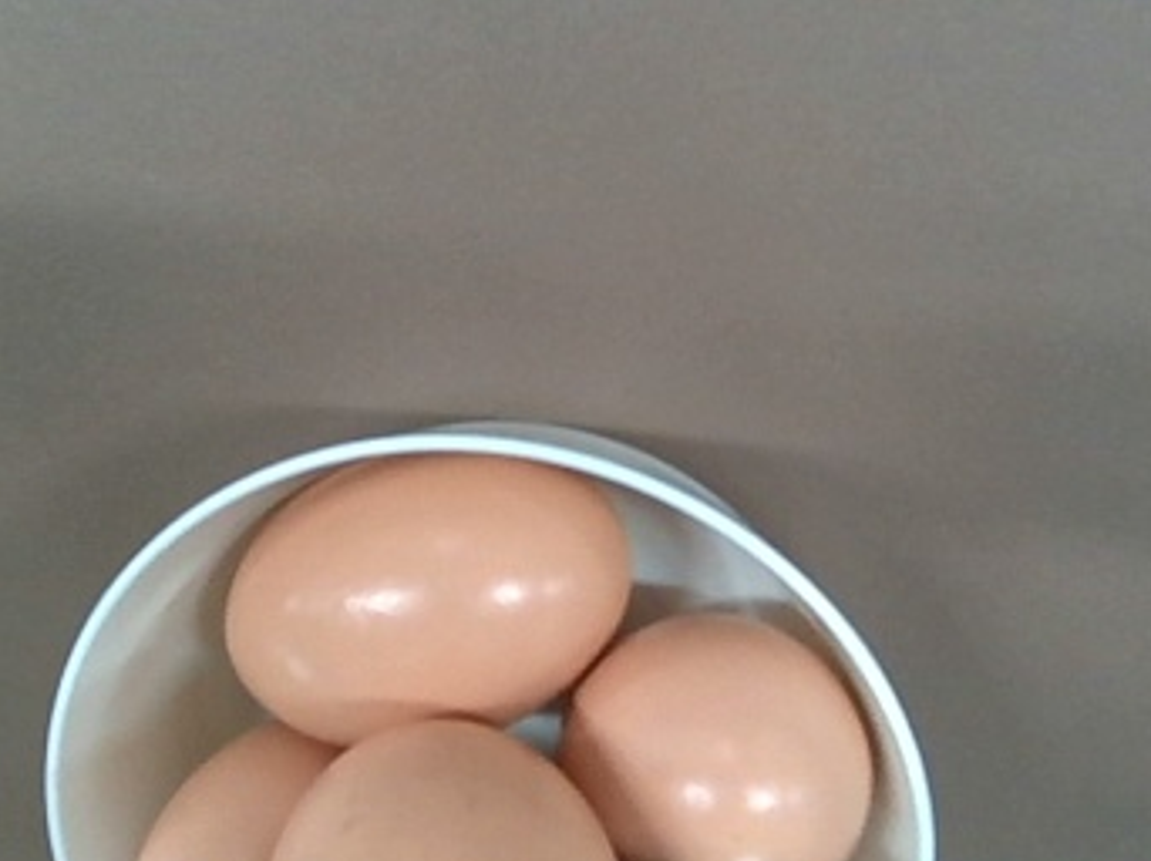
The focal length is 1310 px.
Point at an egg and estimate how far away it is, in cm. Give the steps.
Location: (432, 583)
Endpoints: (226, 618), (630, 566)
Size in the image = sqrt((630 - 226)**2 + (618 - 566)**2) = 407 px
Actual size ~ 5.7 cm
Depth = focal length * actual size / size in the image = 1310 * 5.7 / 407 = 18.3 cm
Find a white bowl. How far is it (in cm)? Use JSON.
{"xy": [146, 701], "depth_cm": 19.6}
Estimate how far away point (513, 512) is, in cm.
17.8
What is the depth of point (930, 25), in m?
0.177
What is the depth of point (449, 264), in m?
0.196
